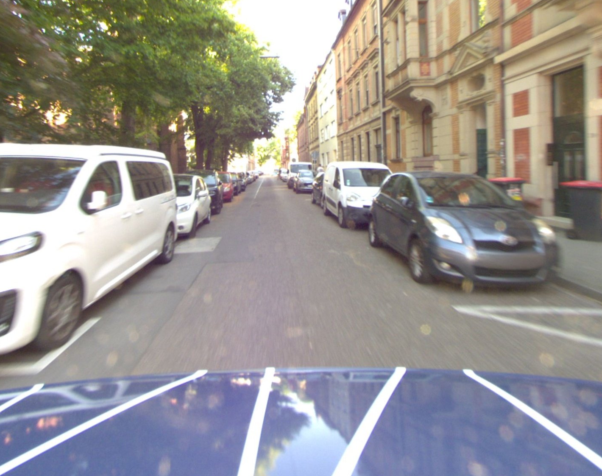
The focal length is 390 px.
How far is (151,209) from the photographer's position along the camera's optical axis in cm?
575

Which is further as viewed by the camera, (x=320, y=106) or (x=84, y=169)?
(x=320, y=106)

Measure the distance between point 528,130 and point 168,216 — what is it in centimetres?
846

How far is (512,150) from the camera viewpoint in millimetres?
10047

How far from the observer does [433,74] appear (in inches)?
535

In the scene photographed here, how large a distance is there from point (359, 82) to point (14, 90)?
74.3ft

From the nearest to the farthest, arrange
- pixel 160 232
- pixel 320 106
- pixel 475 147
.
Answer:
pixel 160 232
pixel 475 147
pixel 320 106

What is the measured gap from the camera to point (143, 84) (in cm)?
1253

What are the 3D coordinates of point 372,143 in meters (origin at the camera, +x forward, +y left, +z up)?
(22.88, -4.21, 5.67)

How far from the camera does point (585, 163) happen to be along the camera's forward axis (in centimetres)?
812

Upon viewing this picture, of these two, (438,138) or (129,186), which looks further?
(438,138)

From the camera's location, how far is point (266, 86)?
20387 mm

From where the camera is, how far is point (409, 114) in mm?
16058

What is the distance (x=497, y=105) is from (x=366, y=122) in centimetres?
1339

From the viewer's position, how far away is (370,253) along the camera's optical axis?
7.89m

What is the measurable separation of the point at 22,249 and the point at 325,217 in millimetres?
10289

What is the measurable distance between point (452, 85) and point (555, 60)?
4769 mm

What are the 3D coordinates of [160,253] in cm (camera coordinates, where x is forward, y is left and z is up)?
(633, 234, -23)

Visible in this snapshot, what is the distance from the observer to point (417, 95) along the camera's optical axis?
13647mm

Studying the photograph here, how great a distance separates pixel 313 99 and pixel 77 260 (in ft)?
163

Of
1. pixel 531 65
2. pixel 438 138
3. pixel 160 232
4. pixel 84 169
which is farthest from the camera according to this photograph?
pixel 438 138

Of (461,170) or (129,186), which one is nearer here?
(129,186)

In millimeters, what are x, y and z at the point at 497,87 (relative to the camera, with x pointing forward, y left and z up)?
(10427, -5311, 4109)
